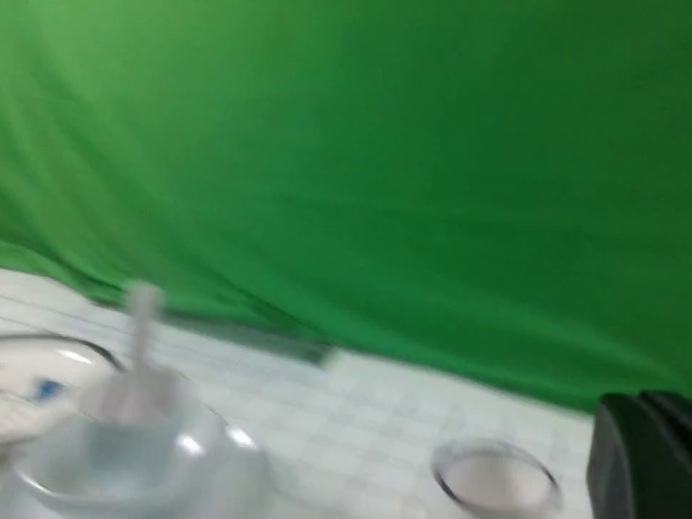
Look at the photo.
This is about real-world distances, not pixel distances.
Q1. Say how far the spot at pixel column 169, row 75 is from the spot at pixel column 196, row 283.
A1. Roughly 23 cm.

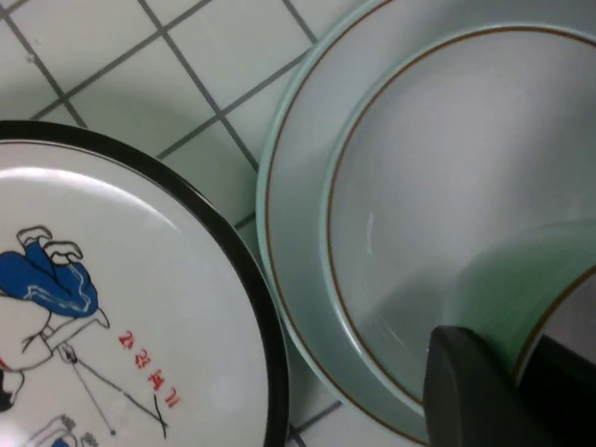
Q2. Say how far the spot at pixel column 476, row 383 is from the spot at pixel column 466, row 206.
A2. Roughly 14 cm.

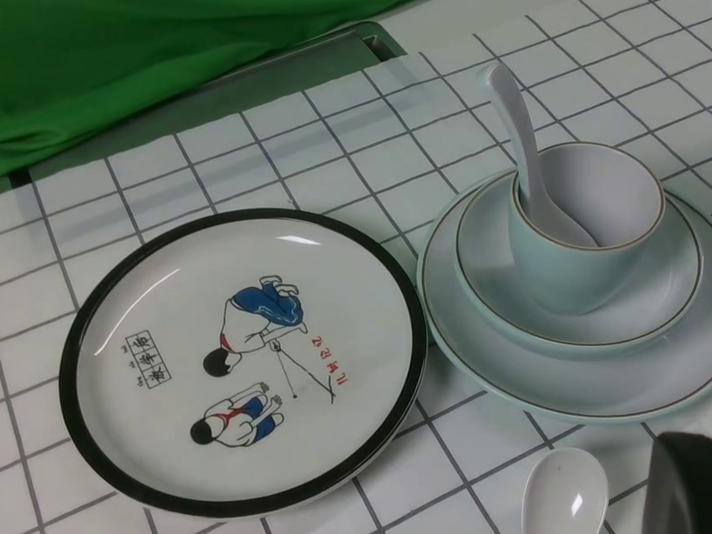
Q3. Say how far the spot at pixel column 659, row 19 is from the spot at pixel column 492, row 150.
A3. Roughly 20 cm.

